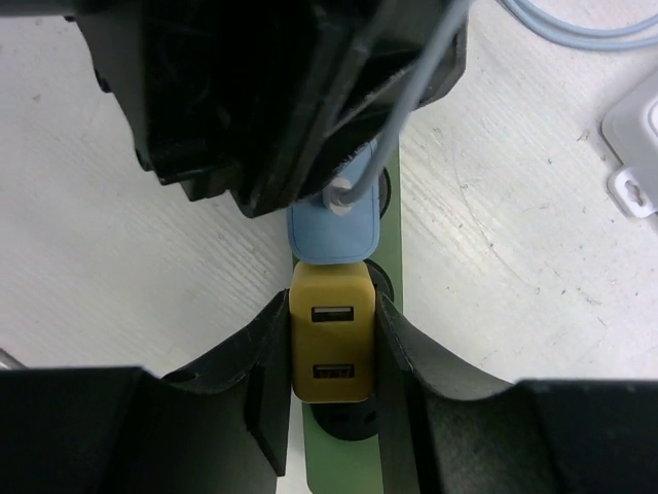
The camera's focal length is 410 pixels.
the on-screen vertical direction for getting the yellow charger at (332,297) to the green power strip is down
In this shot, the vertical image direction of the pale blue charger at (323,237) with respect to the green power strip is up.
